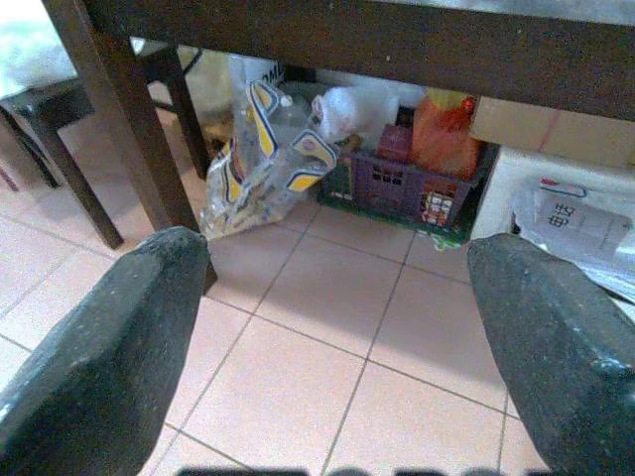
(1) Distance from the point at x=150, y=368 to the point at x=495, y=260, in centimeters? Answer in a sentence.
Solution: The distance of the point at x=495, y=260 from the point at x=150, y=368 is about 7.3 centimeters.
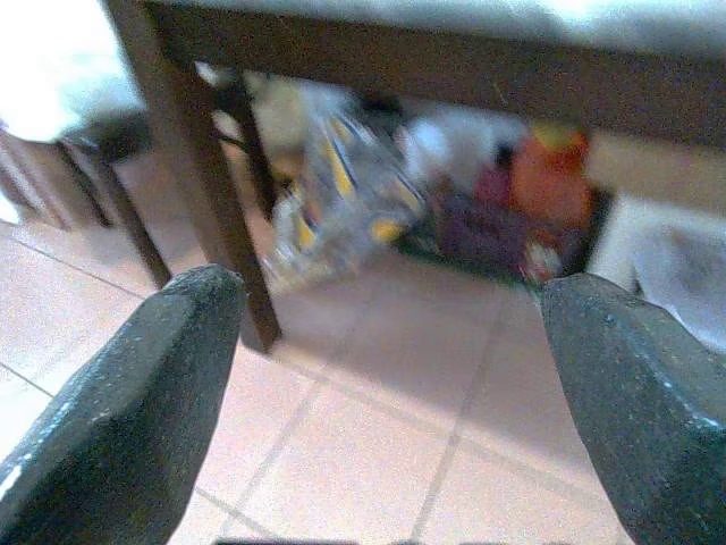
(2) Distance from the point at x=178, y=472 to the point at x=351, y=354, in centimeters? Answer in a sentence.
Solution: The distance of the point at x=351, y=354 from the point at x=178, y=472 is about 88.1 centimeters.
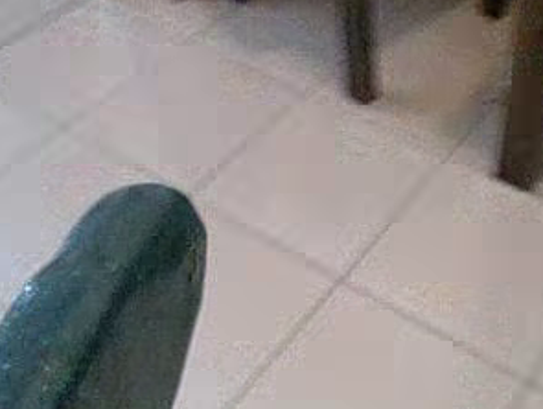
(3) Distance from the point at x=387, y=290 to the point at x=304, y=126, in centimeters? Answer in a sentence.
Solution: The distance of the point at x=304, y=126 from the point at x=387, y=290 is about 33.1 centimeters.
